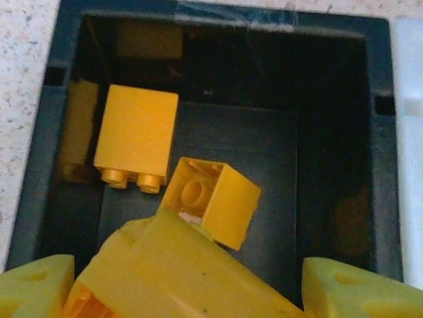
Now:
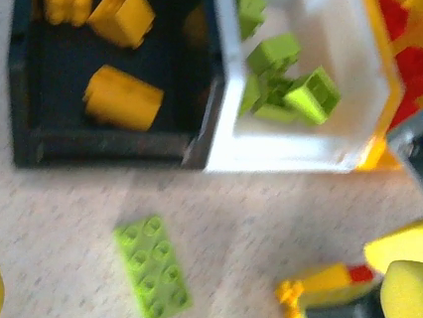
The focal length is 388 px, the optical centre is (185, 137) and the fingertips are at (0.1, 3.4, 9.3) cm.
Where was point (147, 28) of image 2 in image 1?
[252, 217]
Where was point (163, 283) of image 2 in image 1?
out of view
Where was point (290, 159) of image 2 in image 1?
out of view
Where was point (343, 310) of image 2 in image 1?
out of view
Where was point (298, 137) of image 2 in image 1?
out of view
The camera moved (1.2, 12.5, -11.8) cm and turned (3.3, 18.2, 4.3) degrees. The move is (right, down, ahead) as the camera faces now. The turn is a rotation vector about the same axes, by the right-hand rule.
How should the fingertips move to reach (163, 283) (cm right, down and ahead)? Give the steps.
Match in image 1: out of view, so can't triangulate
Depth by eye ≈ 24.3 cm
Right of the camera = (x - centre x) * depth / focal length = (163 - 185) * 24.3 / 388 = -1.4 cm
Down from the camera = (y - centre y) * depth / focal length = (283 - 137) * 24.3 / 388 = 9.1 cm
Offset = (right, down, depth) - fingertips = (-1.4, 9.1, 24.3) - (0.1, 3.4, 9.3) = (-1.5, 5.7, 15.0) cm
Between the fingers? no
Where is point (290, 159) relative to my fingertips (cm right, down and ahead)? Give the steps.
Match in image 1: out of view, so can't triangulate
Depth by eye ≈ 27.2 cm
Right of the camera = (x - centre x) * depth / focal length = (290 - 185) * 27.2 / 388 = 7.4 cm
Down from the camera = (y - centre y) * depth / focal length = (159 - 137) * 27.2 / 388 = 1.5 cm
Offset = (right, down, depth) - fingertips = (7.4, 1.5, 27.2) - (0.1, 3.4, 9.3) = (7.3, -1.9, 17.9) cm
Between the fingers? no
